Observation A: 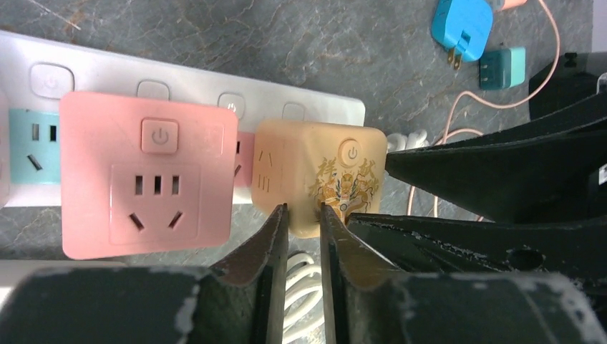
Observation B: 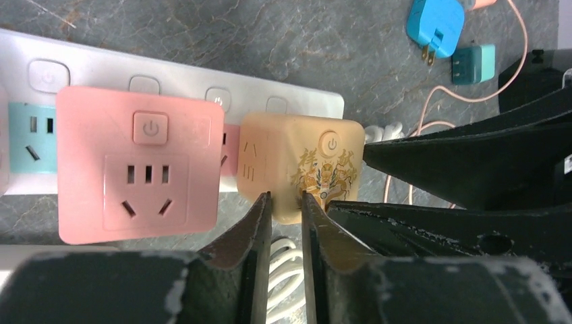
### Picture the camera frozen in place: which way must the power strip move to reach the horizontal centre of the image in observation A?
right

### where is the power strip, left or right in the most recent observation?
left

